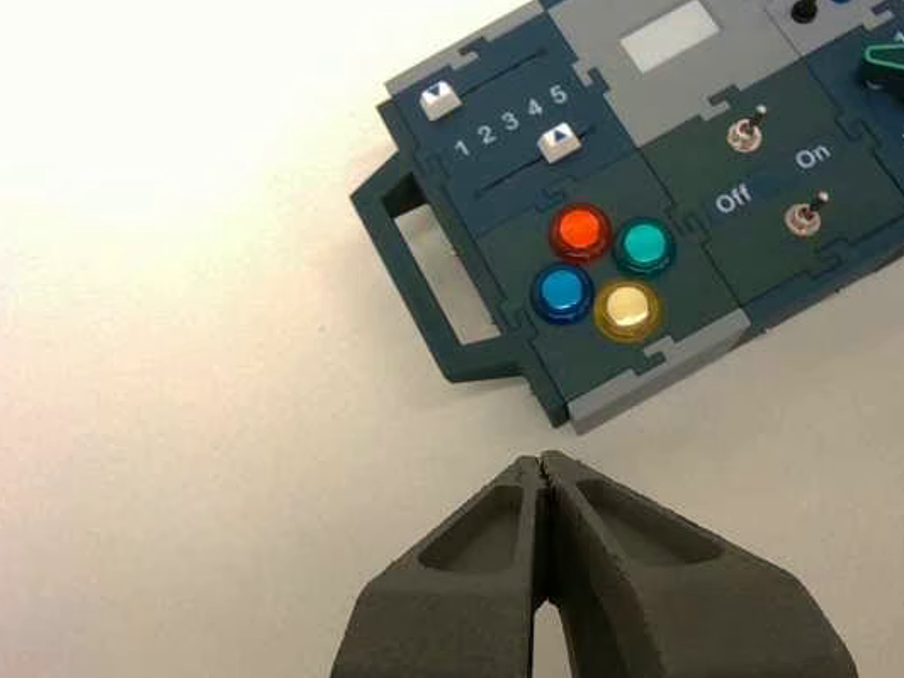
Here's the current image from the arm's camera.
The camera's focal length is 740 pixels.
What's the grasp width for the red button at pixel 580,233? It's about 3.0 centimeters across.
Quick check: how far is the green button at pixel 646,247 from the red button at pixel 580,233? Somewhere around 3.3 centimeters.
